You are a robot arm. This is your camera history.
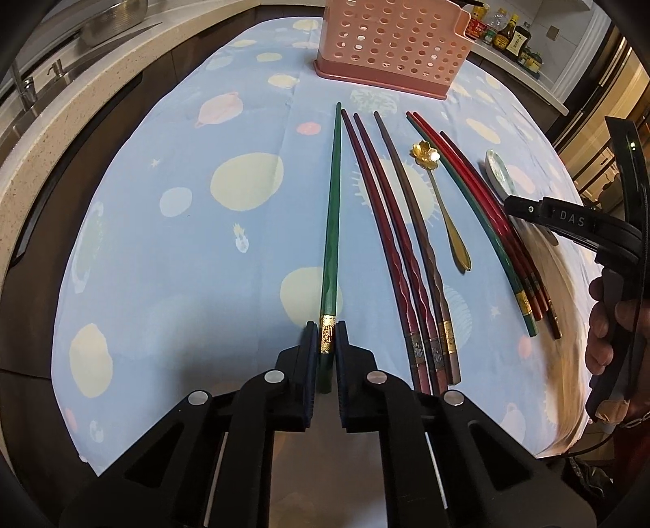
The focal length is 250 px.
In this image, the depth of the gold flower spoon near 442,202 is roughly 17.6 cm.
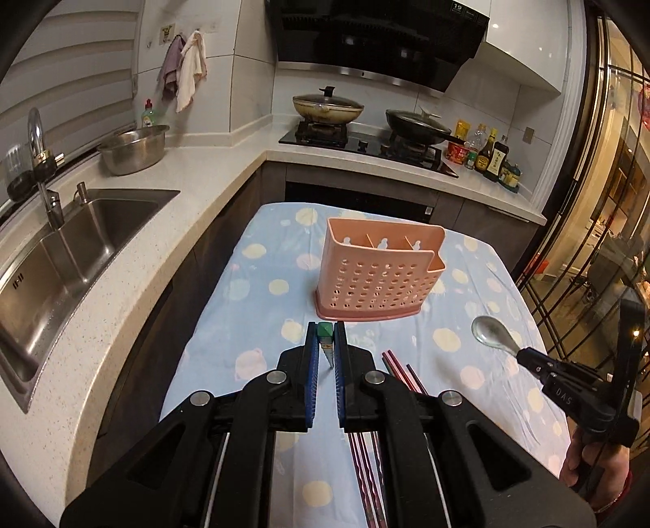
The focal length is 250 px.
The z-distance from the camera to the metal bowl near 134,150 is 54.3 cm.
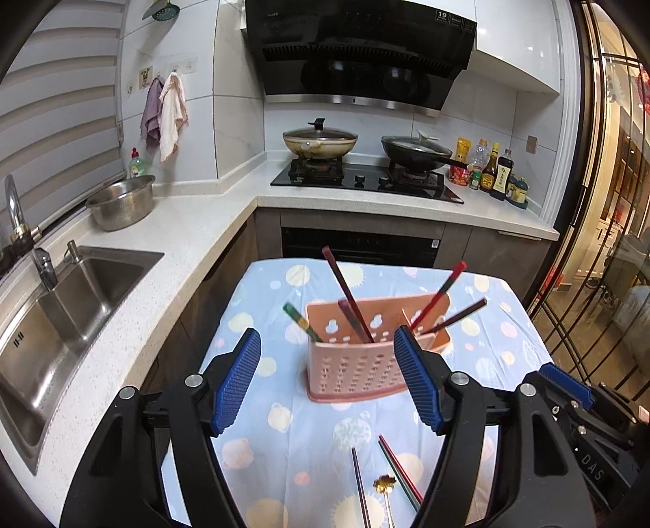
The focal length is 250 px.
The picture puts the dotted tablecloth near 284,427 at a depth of 27.7 cm.
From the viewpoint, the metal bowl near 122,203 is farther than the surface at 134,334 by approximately 25.0 cm.
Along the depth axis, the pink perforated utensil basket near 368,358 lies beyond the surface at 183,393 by 18.8 cm.
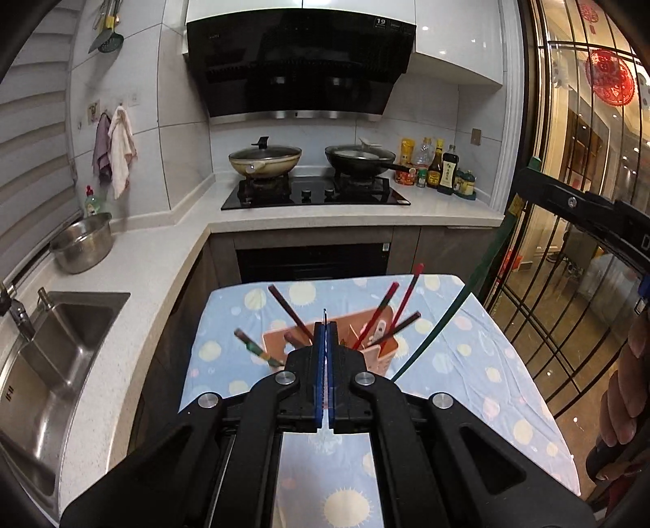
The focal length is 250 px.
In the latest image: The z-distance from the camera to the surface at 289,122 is 114.7 cm.
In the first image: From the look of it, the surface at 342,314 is 13.0 cm from the camera.
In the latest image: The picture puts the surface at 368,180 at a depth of 109.2 cm.
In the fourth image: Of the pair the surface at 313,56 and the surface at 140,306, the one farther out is the surface at 313,56.
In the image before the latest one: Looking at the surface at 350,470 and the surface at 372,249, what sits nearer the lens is the surface at 350,470.
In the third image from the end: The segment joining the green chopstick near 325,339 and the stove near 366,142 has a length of 95.4 cm.
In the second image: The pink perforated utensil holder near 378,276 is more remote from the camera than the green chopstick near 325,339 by 20.2 cm.
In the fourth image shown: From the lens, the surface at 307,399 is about 7.3 cm away.
